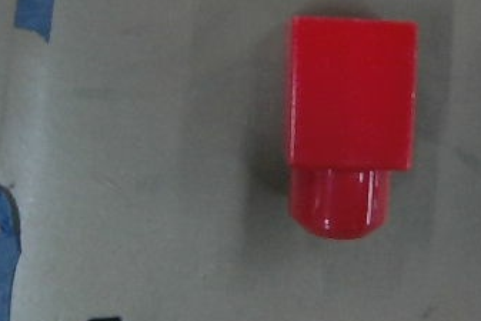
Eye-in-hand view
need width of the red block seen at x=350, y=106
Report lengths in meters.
About 0.031 m, judging by the image.
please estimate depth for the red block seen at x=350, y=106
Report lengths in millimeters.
163 mm from the camera.
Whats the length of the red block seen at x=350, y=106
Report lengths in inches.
2.2 in or so.
